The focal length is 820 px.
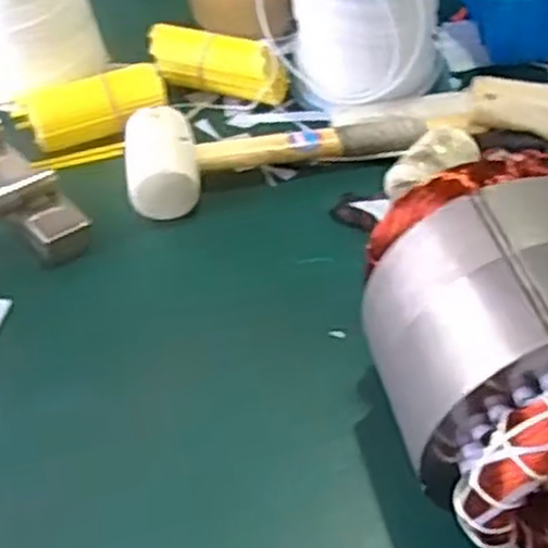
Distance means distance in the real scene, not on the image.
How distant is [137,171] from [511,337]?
1.140 feet

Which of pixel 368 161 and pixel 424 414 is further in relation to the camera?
pixel 368 161

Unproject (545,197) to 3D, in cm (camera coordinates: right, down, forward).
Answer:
(14.1, -4.0, 42.1)

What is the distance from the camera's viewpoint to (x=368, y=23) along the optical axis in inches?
26.80

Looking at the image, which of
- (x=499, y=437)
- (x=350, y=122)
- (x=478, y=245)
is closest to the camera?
(x=499, y=437)

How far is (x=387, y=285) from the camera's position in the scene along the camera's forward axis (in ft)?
1.389

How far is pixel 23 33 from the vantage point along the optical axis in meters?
0.732

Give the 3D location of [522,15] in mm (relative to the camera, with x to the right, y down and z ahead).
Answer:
(218, -226, 706)

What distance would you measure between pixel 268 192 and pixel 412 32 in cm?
17.1

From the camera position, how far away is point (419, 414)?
1.326 feet

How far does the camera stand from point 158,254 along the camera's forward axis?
63.2 centimetres

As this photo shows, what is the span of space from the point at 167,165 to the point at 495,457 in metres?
0.364

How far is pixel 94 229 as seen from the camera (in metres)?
0.644

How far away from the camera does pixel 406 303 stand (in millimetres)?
411

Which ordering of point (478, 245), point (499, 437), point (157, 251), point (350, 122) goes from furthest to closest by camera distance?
point (350, 122)
point (157, 251)
point (478, 245)
point (499, 437)

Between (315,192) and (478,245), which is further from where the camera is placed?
(315,192)

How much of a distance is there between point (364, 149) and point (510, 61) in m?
0.186

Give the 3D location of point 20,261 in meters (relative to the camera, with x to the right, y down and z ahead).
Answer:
(-0.192, -0.010, 0.636)

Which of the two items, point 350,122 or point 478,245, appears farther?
point 350,122

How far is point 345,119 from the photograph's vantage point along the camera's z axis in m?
0.700

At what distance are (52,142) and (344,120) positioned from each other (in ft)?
0.819

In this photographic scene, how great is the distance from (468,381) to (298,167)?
1.091 ft

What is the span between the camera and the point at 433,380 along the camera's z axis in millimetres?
396
